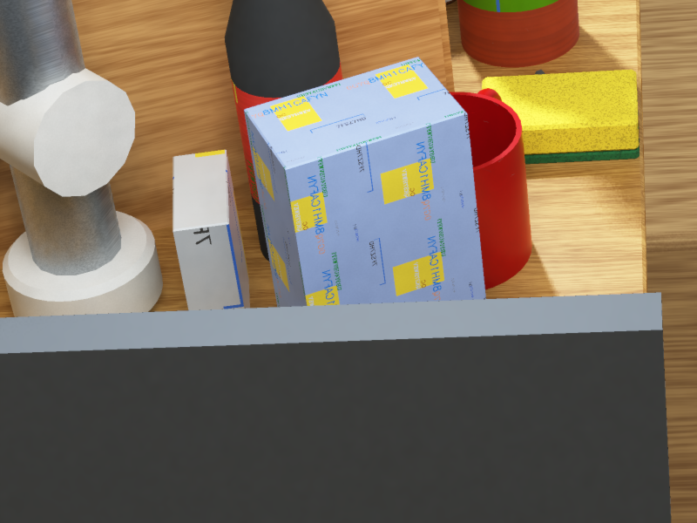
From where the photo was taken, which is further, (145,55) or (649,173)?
(649,173)

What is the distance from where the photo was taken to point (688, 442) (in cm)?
203.3

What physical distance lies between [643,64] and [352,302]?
1512mm

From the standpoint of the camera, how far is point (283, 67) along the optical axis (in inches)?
46.88

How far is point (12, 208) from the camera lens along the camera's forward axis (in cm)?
128.7

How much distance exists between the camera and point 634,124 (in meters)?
1.306

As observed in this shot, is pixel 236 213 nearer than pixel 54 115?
No

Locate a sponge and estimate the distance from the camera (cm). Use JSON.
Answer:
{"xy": [574, 114], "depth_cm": 131.8}

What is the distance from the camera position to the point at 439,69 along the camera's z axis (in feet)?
4.291

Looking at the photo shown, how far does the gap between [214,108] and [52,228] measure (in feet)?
0.423

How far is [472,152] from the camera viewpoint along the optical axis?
50.09 inches

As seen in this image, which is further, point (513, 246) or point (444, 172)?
point (513, 246)

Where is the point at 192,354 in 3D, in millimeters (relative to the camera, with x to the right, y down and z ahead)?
(-52, 31, 755)

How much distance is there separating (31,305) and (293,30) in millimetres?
209

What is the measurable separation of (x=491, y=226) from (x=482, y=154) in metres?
0.070

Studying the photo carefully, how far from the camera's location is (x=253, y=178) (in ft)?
4.094

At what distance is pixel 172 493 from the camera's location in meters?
0.794

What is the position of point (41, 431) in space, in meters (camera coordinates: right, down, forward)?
(-0.106, 0.059, 0.782)
